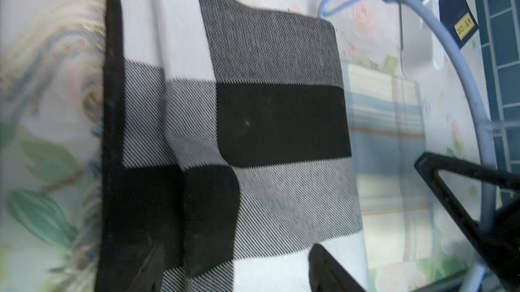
would 15 cm of forward travel leave the gripper short of the plaid cloth @ column 230, row 186
(Y/N) Answer: N.
To get my fingers lined up with the plaid cloth @ column 230, row 186, which way and how far do I move sideways? Use centimeters. Answer: 0.4 cm to the left.
